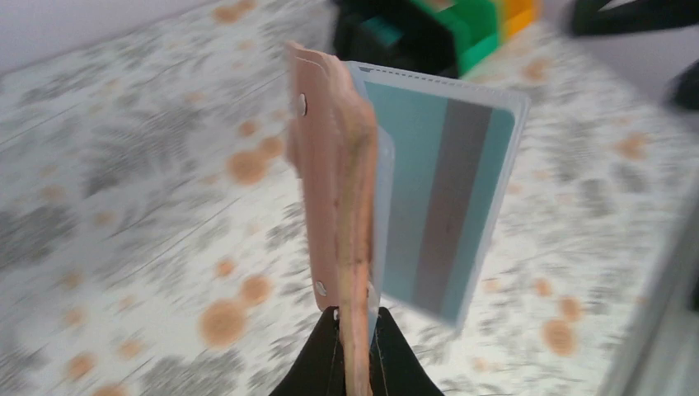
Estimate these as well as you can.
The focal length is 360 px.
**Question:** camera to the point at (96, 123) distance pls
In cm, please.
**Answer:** 40.4 cm

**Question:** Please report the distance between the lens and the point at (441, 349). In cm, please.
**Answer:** 36.9 cm

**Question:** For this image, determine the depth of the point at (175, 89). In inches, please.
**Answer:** 17.7 in

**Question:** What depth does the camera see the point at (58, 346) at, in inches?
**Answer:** 11.8 in

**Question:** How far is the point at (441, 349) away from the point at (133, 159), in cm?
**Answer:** 39.1 cm

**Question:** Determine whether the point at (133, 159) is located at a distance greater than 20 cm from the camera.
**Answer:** yep

